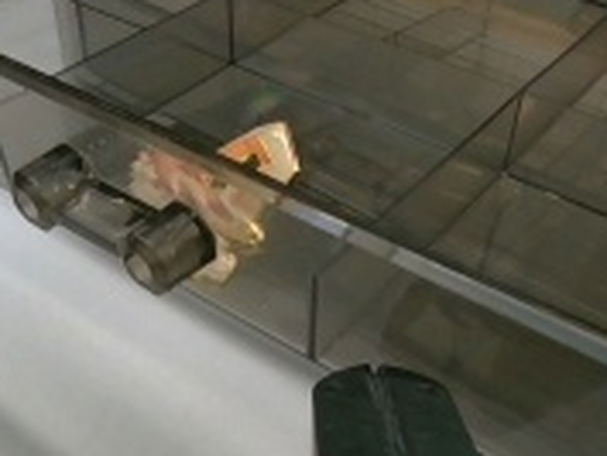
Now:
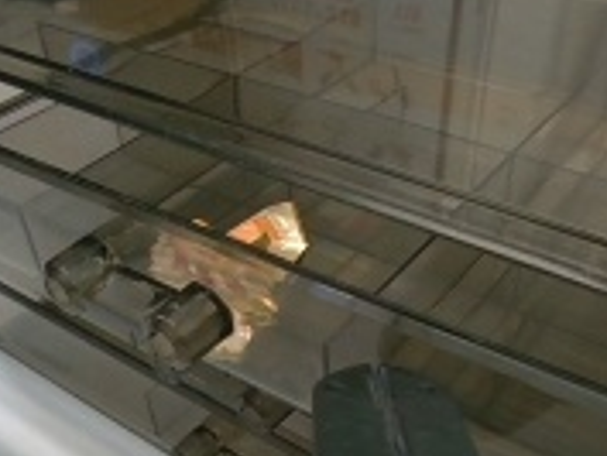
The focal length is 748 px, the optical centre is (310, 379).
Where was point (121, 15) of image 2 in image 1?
out of view
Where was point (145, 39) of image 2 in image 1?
out of view
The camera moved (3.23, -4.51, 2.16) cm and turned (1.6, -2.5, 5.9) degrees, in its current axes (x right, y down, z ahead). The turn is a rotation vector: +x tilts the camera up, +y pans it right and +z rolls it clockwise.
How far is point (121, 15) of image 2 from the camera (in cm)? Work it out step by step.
In image 1: out of view, so can't triangulate
Estimated depth ≈ 23.1 cm
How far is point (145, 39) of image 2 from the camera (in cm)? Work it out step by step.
In image 1: out of view, so can't triangulate
Estimated depth ≈ 24.0 cm
